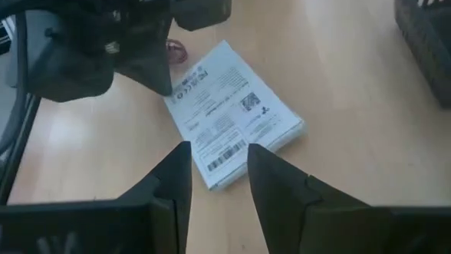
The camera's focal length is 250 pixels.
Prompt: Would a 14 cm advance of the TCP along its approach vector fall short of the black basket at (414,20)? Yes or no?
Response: no

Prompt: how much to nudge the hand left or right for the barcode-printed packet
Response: right: 1 cm

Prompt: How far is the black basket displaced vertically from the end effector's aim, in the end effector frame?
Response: up: 6 cm

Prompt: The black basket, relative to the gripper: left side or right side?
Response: right

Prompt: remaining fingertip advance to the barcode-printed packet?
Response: 10 cm

